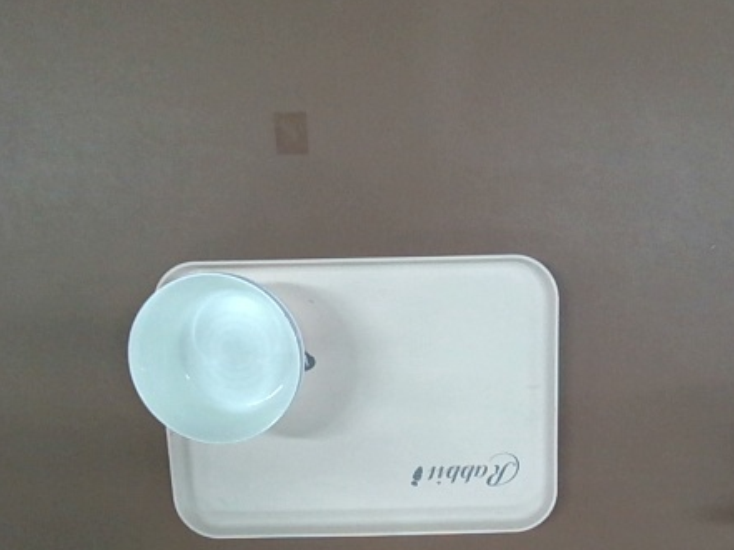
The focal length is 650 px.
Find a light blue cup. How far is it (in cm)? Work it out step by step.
Position in the image: (213, 345)
Edges: (217, 274), (217, 442)
Apparent size = 442 − 274 = 168 px
True size ≈ 11.8 cm
Distance from the camera = focal length × true size / apparent size = 650 × 11.8 / 168 = 45.7 cm
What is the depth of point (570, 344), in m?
0.50
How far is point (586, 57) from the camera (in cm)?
46.5
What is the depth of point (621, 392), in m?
0.51
